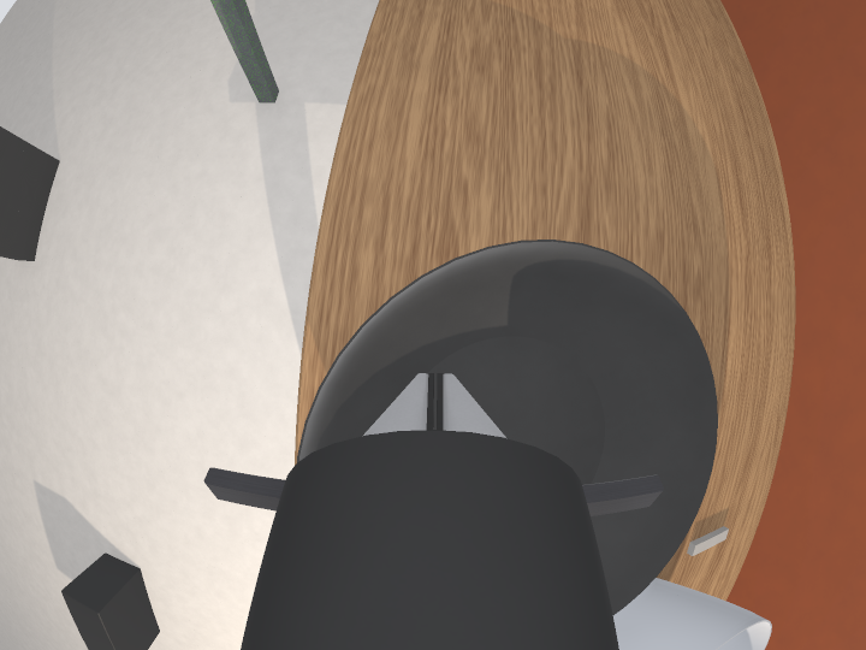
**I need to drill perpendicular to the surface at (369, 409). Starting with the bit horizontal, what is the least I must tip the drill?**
Approx. 48 deg

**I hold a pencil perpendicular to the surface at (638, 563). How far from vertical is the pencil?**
Approx. 80 deg

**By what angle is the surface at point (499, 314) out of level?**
Approx. 36 deg

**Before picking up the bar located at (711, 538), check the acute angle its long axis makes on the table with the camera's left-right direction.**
Approx. 1 deg

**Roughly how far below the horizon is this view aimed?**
Approx. 82 deg

